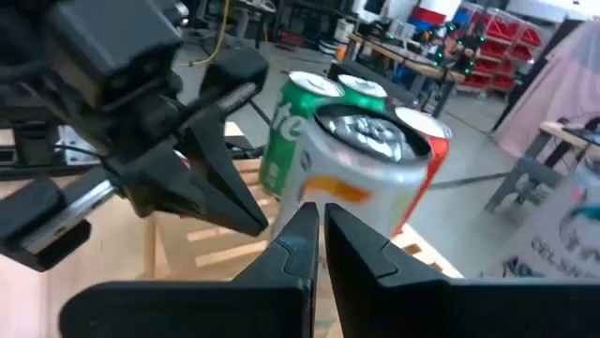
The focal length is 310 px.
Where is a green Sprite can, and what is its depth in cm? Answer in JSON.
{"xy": [309, 90], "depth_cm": 26.6}
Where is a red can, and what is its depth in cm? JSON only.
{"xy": [434, 130], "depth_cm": 26.9}
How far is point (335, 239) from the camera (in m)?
0.086
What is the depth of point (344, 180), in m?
0.111
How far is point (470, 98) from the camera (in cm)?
565.6
